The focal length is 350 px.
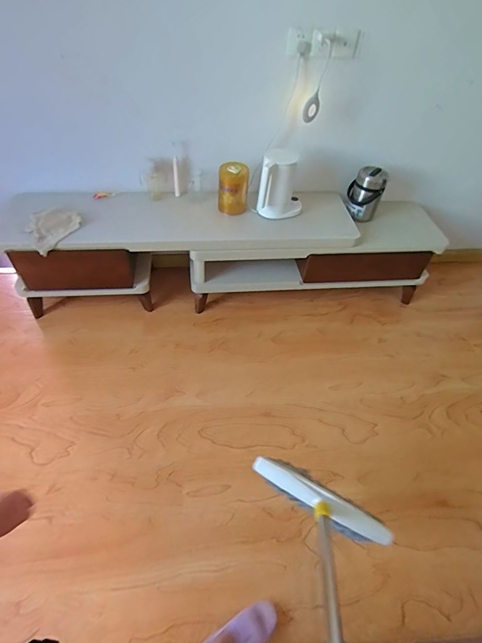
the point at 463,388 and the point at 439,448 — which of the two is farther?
the point at 463,388

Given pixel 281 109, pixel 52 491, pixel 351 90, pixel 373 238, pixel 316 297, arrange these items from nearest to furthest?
pixel 52 491 → pixel 351 90 → pixel 281 109 → pixel 373 238 → pixel 316 297

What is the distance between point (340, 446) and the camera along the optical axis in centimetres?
137.8

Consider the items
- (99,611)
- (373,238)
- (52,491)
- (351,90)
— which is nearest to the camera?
(99,611)

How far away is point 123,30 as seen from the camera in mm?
1183

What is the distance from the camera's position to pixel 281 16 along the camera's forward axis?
126.3 centimetres

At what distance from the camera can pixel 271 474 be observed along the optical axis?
84.2 cm

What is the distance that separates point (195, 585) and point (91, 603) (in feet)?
1.006

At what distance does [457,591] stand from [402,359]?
892 millimetres

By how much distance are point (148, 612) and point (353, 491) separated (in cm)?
77.2

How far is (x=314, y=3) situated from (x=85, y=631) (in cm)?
210.8

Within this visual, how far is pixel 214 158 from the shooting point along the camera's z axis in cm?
158.0

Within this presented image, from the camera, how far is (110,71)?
4.482 feet

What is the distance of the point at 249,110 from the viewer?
150.1 cm

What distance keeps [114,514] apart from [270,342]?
963 mm

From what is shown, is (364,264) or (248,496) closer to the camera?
(248,496)

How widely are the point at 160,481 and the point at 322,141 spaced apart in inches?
57.37

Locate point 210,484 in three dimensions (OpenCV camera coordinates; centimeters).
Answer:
(-11.1, 59.1, 125.1)

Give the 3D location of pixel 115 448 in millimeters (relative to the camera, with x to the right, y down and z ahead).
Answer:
(-479, 488, 1312)

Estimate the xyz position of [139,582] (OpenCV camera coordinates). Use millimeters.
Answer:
(-313, 804, 1046)

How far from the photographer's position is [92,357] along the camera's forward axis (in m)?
1.568

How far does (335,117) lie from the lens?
4.593ft

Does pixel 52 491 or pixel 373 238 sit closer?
pixel 52 491
